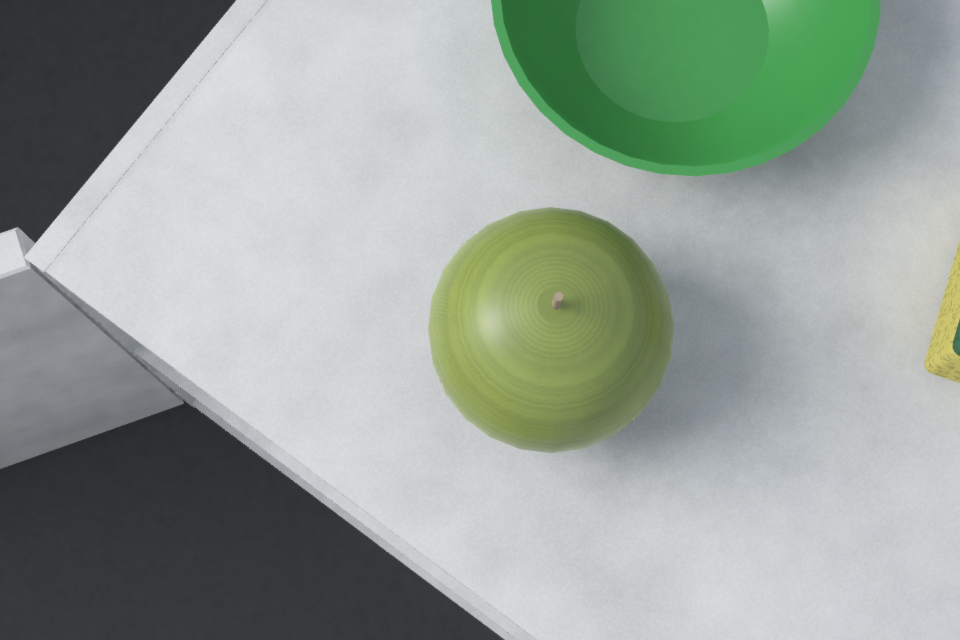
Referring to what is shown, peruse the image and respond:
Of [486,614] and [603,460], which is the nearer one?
[603,460]

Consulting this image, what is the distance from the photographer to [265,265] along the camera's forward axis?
0.487 meters

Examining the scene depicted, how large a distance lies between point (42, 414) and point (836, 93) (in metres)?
0.372

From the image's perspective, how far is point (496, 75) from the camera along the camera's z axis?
50.0 cm

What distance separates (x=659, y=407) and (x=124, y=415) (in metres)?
0.331

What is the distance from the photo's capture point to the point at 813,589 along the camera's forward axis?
467mm

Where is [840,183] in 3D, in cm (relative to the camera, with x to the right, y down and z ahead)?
(11.3, -4.3, 49.3)

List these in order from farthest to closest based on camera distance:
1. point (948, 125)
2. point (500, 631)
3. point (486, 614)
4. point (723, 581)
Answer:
point (500, 631) > point (486, 614) > point (948, 125) > point (723, 581)

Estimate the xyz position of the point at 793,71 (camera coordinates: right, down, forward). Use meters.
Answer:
(0.098, -0.077, 0.489)

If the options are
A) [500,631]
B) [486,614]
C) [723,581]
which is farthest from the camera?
[500,631]

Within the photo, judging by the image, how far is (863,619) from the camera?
46.5 centimetres

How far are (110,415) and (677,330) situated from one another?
329mm

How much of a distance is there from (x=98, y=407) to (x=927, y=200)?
37.6cm

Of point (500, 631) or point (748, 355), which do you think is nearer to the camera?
point (748, 355)

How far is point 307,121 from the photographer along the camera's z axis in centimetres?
49.7

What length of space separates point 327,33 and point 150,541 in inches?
12.67

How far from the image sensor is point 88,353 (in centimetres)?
60.3

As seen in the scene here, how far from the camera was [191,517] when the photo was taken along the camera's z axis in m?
0.738

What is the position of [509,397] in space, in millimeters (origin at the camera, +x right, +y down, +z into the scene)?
(8, 21, 423)

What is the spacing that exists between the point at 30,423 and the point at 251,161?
0.239 metres

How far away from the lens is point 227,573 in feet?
2.404

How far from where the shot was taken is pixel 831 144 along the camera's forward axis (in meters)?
0.496
